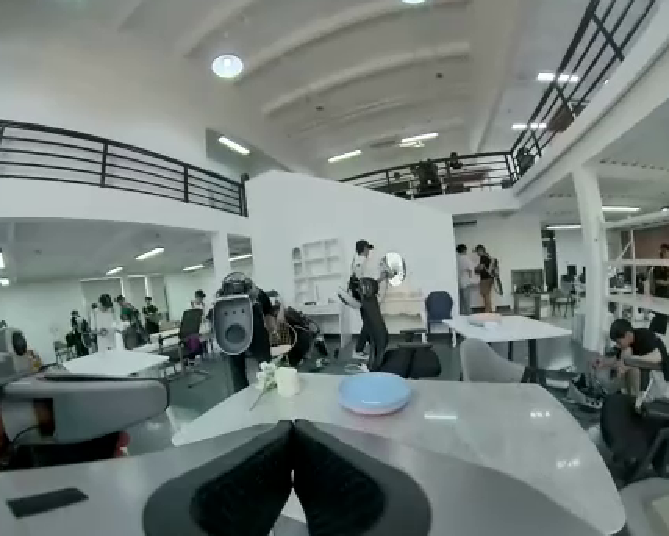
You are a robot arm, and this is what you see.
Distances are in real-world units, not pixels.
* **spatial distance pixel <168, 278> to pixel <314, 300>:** 5.53 m
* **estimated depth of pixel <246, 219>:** 5.07 m
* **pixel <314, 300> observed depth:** 4.41 m
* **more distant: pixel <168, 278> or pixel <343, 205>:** pixel <168, 278>
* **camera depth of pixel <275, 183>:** 4.89 m
